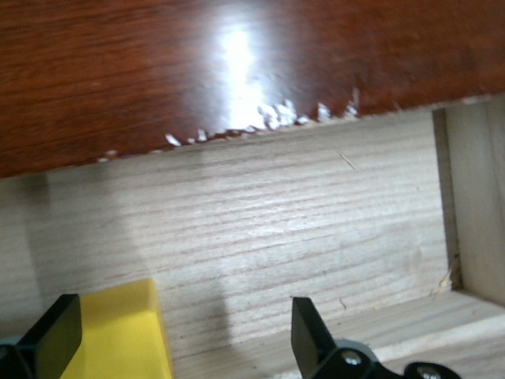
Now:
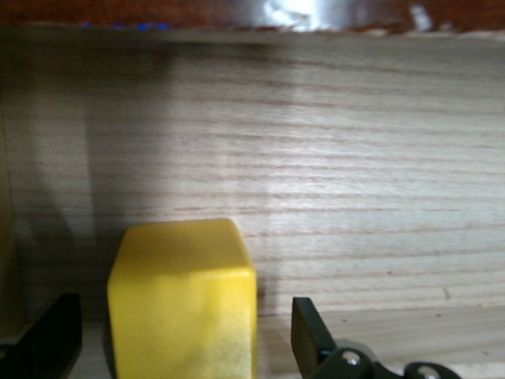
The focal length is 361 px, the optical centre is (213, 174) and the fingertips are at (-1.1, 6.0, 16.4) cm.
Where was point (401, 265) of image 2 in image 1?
[299, 289]
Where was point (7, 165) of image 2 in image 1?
out of view
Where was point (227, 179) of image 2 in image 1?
[141, 247]
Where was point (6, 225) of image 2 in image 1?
out of view
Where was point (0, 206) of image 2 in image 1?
out of view
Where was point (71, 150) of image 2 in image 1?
[15, 247]
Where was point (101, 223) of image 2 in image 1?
[48, 301]
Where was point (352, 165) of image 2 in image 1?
[236, 217]
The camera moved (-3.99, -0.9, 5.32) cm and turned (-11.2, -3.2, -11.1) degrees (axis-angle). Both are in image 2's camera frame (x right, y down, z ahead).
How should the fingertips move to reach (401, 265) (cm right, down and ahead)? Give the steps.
In image 1: (299, 289)
Lens distortion: small
Without the rotation = (299, 289) rotated by (11.2, 3.2, 11.1) degrees = (300, 232)
Shift in x = 300 - 401 = -101 px
Pixels from centre = 300 - 213 = 87 px
Depth = (focal length × move right - pixels from centre × move ahead) / shift = (361 × (-3.99) - 87 × 5.32) / (-101) = (-1440.39 - 462.84) / (-101) = -1903.23 / (-101) = 18.8 cm
Right of the camera = (x - centre x) × depth / focal length = (401 - 213) × 18.8 / 361 = 9.8 cm
Down from the camera = (y - centre y) × depth / focal length = (265 - 174) × 18.8 / 361 = 4.7 cm
From the fingertips = (right, down, depth) - fingertips = (9.8, 4.7, 18.8) - (-1.1, 6.0, 16.4) = (10.9, -1.3, 2.4) cm
Between the fingers? no
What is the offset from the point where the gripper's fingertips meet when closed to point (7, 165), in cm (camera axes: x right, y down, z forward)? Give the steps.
In image 1: out of view, so can't triangulate
Estimated depth ≈ 15.1 cm
Right of the camera = (x - centre x) × depth / focal length = (7 - 213) × 15.1 / 361 = -8.6 cm
Down from the camera = (y - centre y) × depth / focal length = (165 - 174) × 15.1 / 361 = -0.4 cm
From the fingertips = (right, down, depth) - fingertips = (-8.6, -0.4, 15.1) - (-1.1, 6.0, 16.4) = (-7.5, -6.4, -1.3) cm
Between the fingers? no
